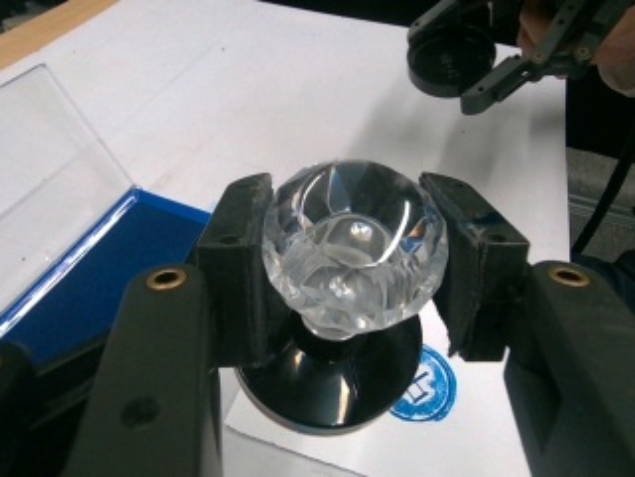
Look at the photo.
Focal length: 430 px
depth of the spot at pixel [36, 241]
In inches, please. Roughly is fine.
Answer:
11in, roughly.
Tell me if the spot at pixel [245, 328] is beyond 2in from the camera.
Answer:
Yes.
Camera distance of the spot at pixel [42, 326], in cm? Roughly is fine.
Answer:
I'd say 21cm.
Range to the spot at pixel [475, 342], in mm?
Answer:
Around 85mm.
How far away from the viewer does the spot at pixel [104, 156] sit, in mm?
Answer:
Around 268mm.
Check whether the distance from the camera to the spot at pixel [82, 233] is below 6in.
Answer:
No.
